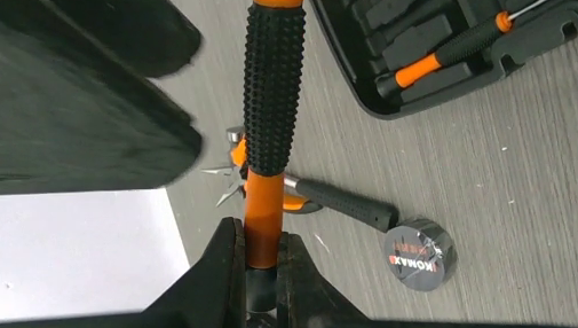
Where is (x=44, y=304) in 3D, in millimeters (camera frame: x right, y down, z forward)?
(-327, 187, 644)

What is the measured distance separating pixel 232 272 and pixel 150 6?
61 millimetres

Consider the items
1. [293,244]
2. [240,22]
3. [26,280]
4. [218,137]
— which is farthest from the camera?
[26,280]

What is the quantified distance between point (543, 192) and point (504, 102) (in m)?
0.058

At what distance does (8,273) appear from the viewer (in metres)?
0.621

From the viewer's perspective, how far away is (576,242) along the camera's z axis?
0.291 metres

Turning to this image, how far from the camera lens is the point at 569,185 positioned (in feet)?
0.935

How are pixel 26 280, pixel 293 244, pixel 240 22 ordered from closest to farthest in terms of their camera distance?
pixel 293 244, pixel 240 22, pixel 26 280

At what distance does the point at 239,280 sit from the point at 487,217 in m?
0.272

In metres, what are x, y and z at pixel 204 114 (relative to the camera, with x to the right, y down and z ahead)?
(-0.099, -0.058, 0.578)

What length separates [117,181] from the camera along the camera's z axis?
0.286 ft

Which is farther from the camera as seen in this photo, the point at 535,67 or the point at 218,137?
the point at 218,137

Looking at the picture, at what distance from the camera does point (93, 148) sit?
8.1 cm

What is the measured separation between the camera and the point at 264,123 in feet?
0.382

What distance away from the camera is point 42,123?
0.076 meters

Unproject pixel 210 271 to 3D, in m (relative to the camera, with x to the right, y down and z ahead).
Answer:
(-0.016, 0.022, 0.101)

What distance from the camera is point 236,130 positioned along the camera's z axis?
1.721 feet

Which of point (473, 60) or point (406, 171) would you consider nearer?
point (473, 60)

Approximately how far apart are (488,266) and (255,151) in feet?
0.898

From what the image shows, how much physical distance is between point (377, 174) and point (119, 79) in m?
0.336

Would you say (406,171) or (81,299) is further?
(81,299)

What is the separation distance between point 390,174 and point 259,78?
29.0 cm

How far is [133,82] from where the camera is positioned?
7.8 cm
